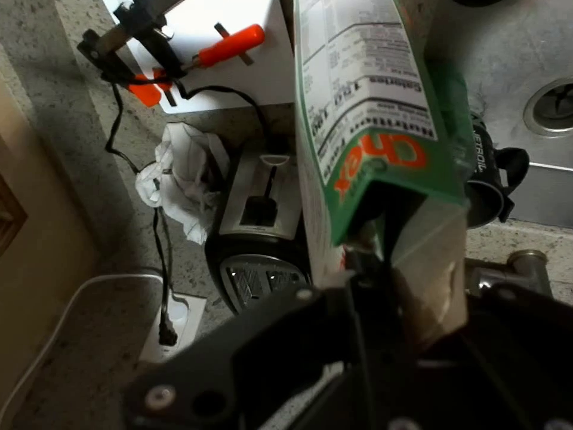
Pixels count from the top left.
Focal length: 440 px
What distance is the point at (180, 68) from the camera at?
20.4 inches
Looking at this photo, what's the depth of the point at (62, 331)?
25.4 inches
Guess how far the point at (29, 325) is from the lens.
22.6 inches
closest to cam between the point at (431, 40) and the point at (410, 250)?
The point at (410, 250)
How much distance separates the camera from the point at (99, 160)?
25.8 inches
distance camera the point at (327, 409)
3.3 inches
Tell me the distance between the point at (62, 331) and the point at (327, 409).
26.3 inches
